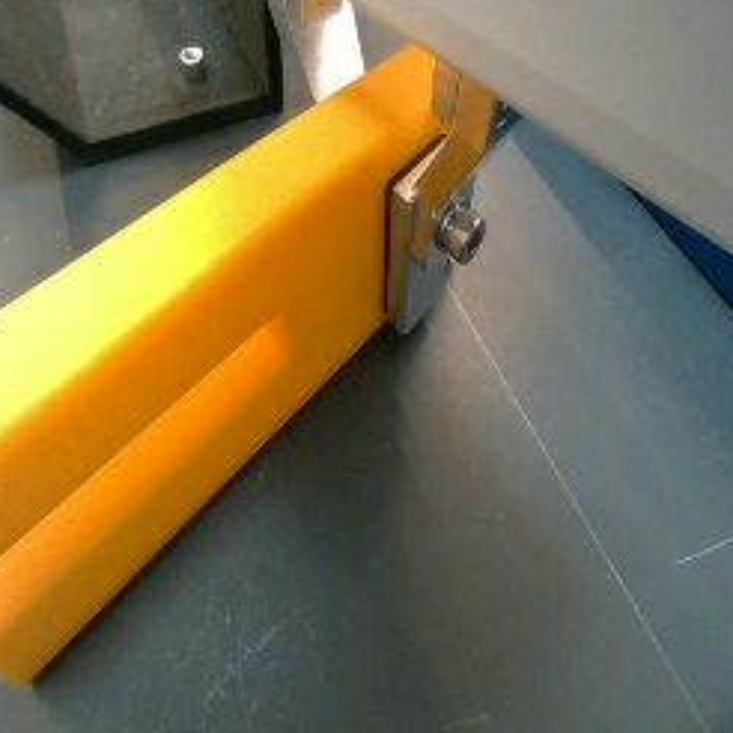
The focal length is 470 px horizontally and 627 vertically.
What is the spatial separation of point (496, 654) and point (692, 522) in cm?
6.5

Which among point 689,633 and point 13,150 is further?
point 13,150

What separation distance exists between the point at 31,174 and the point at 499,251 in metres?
0.17

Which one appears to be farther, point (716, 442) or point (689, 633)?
point (716, 442)

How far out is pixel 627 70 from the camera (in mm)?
59

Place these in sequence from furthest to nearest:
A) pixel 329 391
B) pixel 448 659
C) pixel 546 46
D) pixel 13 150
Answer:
1. pixel 13 150
2. pixel 329 391
3. pixel 448 659
4. pixel 546 46

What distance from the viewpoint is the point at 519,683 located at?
10.8cm

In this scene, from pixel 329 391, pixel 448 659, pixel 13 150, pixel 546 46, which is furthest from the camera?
pixel 13 150

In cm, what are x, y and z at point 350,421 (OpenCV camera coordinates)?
(-0.5, 1.2, 13.5)

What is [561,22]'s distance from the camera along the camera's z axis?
0.06 m

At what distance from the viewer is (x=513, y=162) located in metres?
0.19

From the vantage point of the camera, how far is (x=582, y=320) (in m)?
0.16

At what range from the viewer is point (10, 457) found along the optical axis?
0.238 ft

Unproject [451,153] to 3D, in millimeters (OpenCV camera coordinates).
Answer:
(21, -39, 114)

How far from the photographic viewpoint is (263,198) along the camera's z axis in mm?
98

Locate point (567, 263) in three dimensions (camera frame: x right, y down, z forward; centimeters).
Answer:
(7.4, -2.8, 17.1)

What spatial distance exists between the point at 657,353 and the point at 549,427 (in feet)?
0.16

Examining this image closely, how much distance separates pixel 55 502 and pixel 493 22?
9.6 centimetres

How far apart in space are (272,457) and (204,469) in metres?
0.02

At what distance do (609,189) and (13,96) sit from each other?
0.22 m

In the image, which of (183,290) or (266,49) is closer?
(183,290)

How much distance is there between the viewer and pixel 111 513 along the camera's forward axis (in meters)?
0.10

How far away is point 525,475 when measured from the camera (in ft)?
0.43
